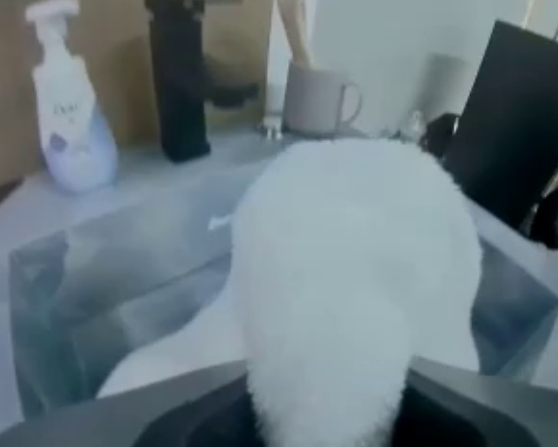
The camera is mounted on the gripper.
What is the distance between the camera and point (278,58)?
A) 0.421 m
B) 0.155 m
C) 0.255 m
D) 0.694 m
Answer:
A
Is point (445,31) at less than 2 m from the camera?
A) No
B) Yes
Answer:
B
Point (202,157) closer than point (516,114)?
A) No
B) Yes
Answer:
B
